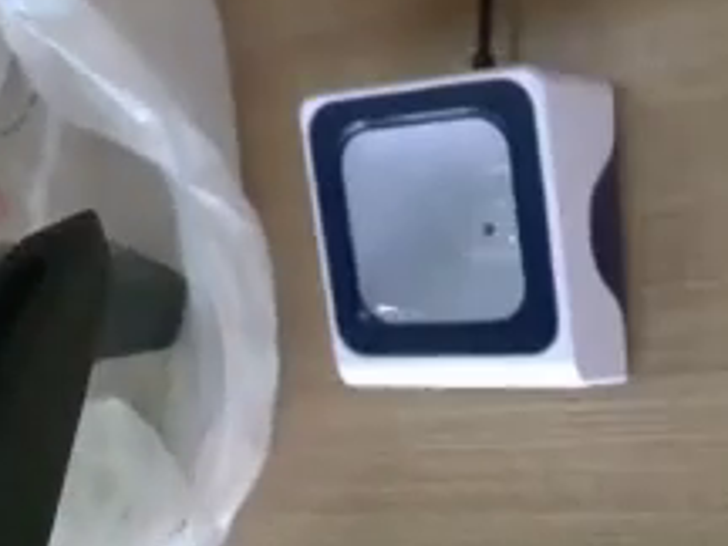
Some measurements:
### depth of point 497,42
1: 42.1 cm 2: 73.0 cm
1

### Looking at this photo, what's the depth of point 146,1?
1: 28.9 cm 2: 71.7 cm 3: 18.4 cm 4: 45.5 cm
4

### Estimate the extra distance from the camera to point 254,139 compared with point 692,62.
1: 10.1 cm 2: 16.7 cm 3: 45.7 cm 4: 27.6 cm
1

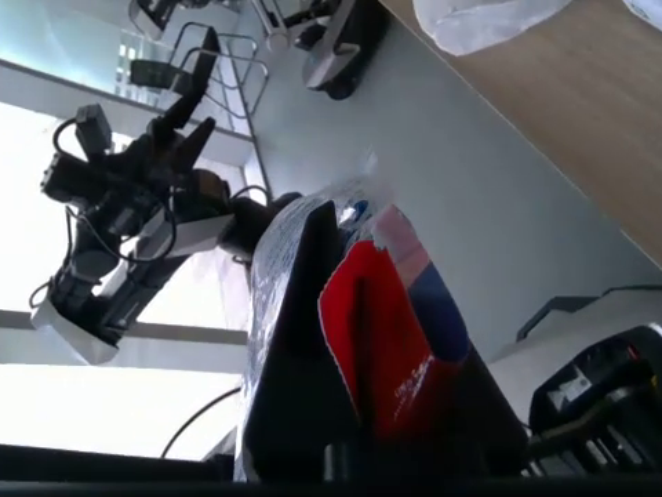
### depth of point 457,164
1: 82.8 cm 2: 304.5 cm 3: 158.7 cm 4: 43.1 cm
3

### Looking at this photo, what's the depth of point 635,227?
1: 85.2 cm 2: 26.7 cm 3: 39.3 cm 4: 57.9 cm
3

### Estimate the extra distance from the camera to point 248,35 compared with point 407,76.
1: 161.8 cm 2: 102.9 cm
1

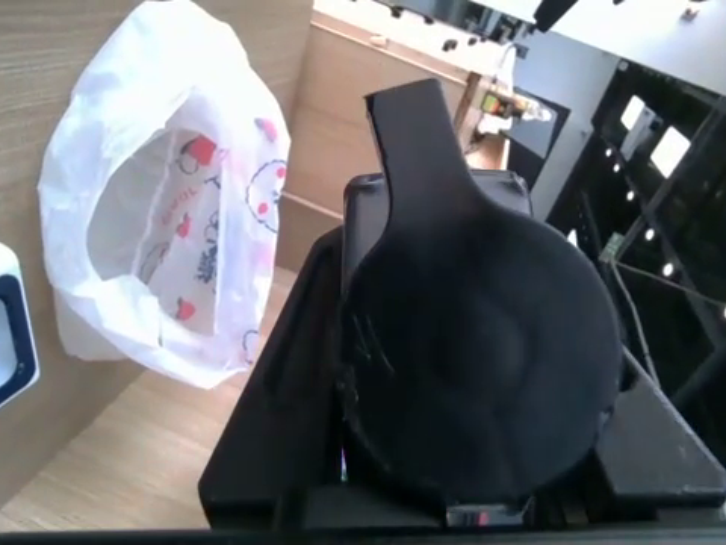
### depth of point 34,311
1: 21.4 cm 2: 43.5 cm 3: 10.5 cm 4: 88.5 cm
2

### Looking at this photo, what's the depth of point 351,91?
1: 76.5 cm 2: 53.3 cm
1

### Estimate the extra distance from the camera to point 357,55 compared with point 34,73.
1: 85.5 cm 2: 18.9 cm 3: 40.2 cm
3

